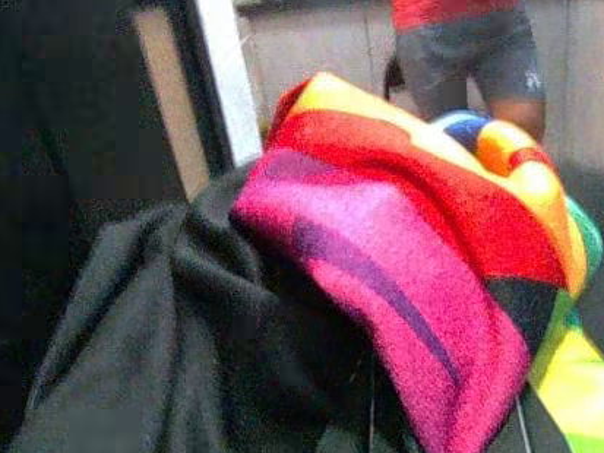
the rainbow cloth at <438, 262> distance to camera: 0.079 m.
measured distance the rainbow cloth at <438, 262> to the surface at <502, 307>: 0.010 m.
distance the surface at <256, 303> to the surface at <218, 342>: 0.010 m.
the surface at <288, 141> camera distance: 0.099 m.
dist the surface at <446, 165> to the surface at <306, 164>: 0.022 m.
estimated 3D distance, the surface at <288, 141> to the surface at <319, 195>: 0.015 m.
